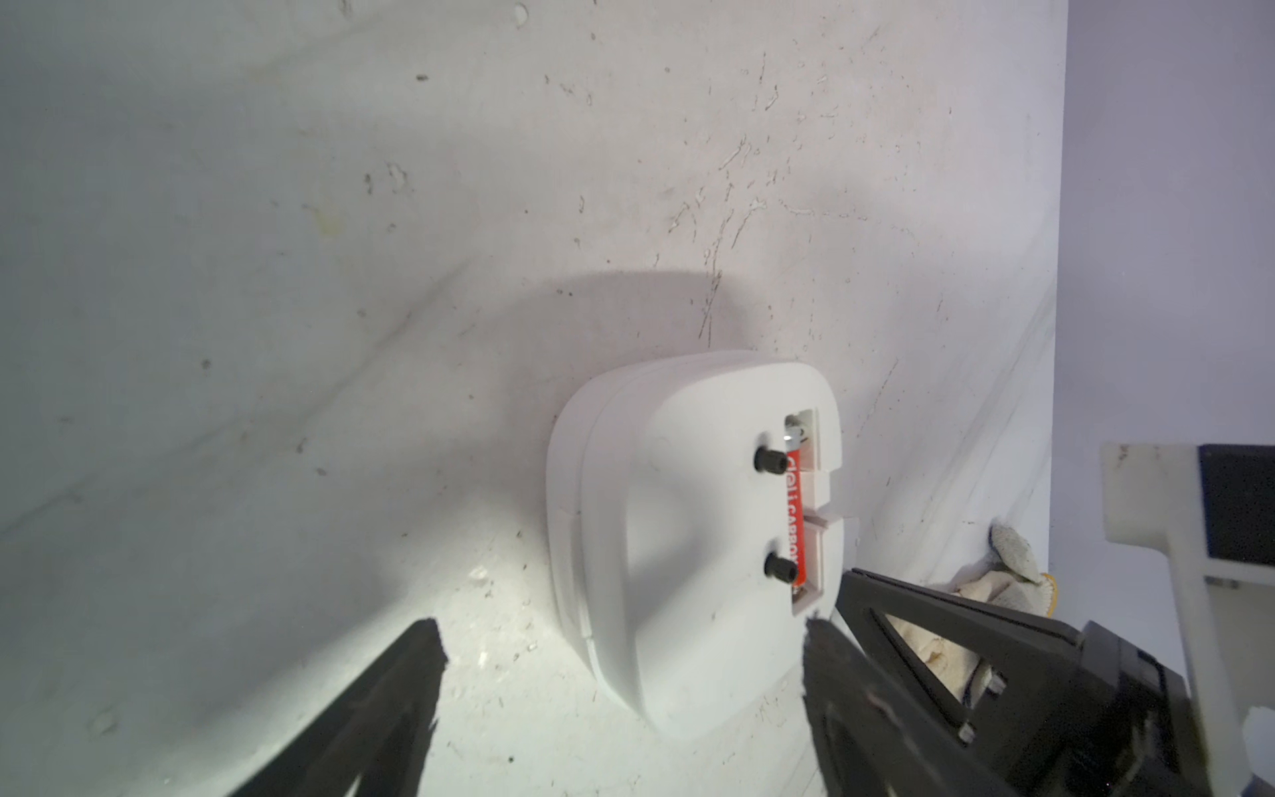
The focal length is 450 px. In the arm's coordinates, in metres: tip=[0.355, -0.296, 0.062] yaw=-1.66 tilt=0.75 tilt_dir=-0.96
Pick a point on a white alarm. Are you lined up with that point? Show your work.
White alarm: at (688, 538)
Going straight down, the gripper lands at: (609, 630)
Gap right in the image ≈ 0.019 m
Gap up in the image ≈ 0.017 m
Image right, in the arm's axes = (cos(yaw), sin(yaw)) = (cos(-1.66), sin(-1.66)) = (-0.089, -0.996)
Image up, in the arm's axes = (-sin(yaw), cos(yaw)) = (0.996, -0.089)
Move = gap right × image right + gap up × image up = 0.019 × (-0.089, -0.996) + 0.017 × (0.996, -0.089) = (0.015, -0.020) m
New position = tip + move = (0.355, -0.296) + (0.015, -0.020) = (0.370, -0.316) m
Length of the move = √(0.015² + (-0.020)²) = 0.025 m
Lined up (within 0.02 m)? 0.025 ≥ 0.02, so no
